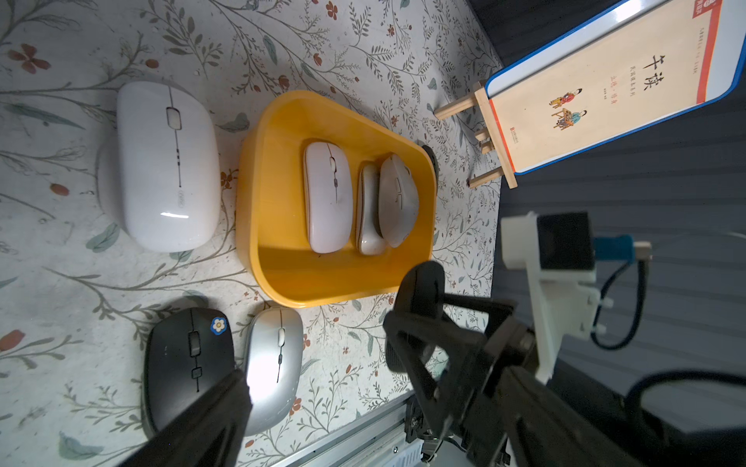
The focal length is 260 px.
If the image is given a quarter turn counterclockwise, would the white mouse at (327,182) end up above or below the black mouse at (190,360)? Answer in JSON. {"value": "above"}
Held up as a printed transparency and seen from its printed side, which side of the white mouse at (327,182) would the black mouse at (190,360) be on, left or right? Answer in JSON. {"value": "left"}
